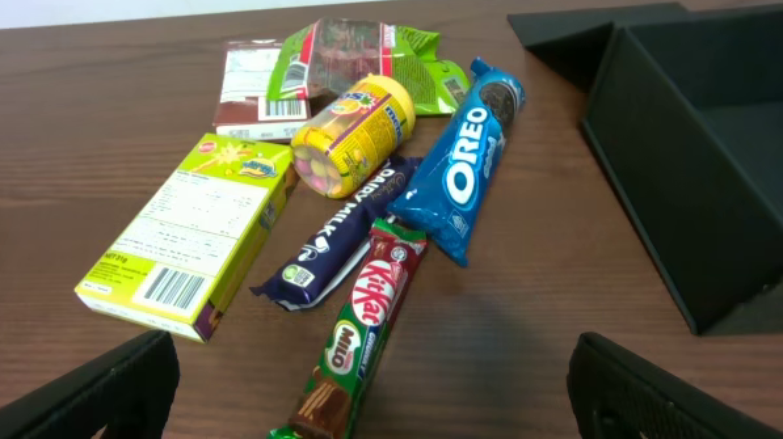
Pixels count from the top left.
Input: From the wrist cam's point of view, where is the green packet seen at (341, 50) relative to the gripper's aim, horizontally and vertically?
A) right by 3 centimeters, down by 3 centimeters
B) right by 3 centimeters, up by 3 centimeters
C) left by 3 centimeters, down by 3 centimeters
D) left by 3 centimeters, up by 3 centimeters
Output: D
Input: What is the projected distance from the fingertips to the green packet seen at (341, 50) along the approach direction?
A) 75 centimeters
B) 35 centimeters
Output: B
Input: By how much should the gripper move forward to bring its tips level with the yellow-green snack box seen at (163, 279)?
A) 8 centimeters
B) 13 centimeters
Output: B
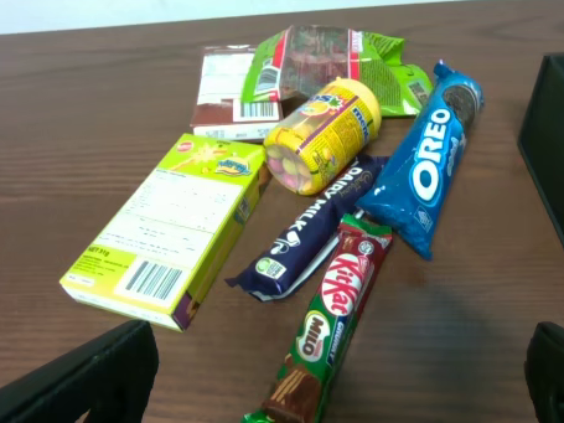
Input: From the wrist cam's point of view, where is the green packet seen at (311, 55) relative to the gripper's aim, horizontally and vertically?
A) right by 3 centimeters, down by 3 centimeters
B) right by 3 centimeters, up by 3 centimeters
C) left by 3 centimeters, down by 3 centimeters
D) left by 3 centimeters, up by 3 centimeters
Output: D
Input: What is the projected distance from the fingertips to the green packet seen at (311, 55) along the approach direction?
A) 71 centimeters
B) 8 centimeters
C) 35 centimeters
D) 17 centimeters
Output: C
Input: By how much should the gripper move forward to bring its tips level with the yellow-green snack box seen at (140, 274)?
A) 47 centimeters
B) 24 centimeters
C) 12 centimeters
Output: C
